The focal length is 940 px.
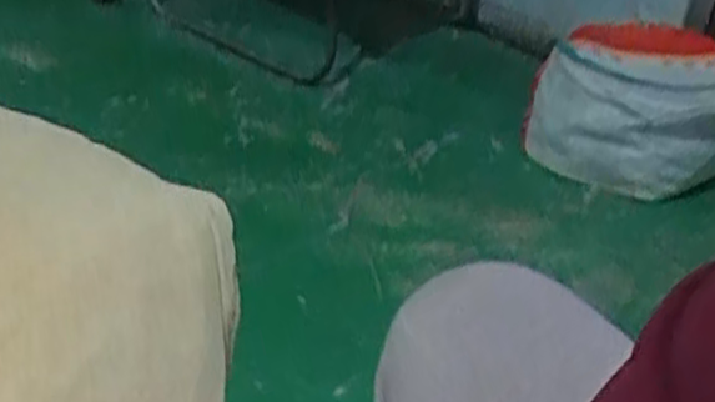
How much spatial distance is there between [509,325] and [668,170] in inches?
38.66

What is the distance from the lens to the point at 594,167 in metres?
1.41

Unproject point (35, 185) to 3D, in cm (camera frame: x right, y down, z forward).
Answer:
(-20.1, -1.0, 57.5)

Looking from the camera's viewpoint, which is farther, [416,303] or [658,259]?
[658,259]

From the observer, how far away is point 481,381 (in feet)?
1.60

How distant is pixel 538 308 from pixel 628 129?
0.94 m

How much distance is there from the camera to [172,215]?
0.60m

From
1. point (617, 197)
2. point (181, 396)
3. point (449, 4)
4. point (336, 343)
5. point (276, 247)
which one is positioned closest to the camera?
point (181, 396)

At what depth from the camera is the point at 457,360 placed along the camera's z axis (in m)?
0.50

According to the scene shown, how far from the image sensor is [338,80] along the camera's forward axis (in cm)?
168.7

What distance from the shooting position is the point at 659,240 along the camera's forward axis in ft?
4.47

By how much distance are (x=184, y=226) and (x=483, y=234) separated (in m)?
0.80

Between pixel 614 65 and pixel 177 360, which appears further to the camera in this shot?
pixel 614 65

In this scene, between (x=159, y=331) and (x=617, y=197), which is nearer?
(x=159, y=331)

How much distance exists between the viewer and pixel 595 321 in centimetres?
49.5

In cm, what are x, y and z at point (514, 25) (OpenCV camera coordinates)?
(32.8, -36.7, 198.7)

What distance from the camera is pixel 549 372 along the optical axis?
0.49 m

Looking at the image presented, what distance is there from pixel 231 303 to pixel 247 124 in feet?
3.46

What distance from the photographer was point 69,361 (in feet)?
1.65

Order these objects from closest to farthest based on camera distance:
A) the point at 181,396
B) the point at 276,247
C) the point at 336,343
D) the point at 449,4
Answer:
the point at 181,396 < the point at 336,343 < the point at 276,247 < the point at 449,4

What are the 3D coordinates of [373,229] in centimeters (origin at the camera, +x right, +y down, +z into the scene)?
(2.2, 3.9, 129.4)

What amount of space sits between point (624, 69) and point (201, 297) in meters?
1.06

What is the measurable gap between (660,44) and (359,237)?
24.60 inches
